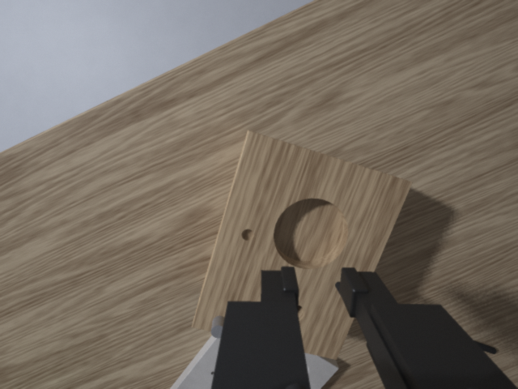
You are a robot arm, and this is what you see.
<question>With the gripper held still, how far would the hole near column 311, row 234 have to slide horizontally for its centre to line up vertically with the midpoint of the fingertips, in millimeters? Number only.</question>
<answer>19</answer>
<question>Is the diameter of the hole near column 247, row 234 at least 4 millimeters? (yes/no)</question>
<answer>Yes</answer>
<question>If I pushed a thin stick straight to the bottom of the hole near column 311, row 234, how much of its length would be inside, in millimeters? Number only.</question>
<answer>13</answer>
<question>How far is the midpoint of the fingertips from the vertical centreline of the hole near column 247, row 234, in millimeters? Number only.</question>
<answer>31</answer>
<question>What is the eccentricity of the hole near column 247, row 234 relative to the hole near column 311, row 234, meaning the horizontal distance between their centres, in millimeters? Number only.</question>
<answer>45</answer>
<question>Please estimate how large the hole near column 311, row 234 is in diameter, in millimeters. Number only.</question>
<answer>54</answer>
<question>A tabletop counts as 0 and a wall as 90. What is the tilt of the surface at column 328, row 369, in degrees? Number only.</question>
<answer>0</answer>
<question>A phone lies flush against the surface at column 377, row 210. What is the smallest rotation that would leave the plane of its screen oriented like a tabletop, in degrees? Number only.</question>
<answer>0</answer>
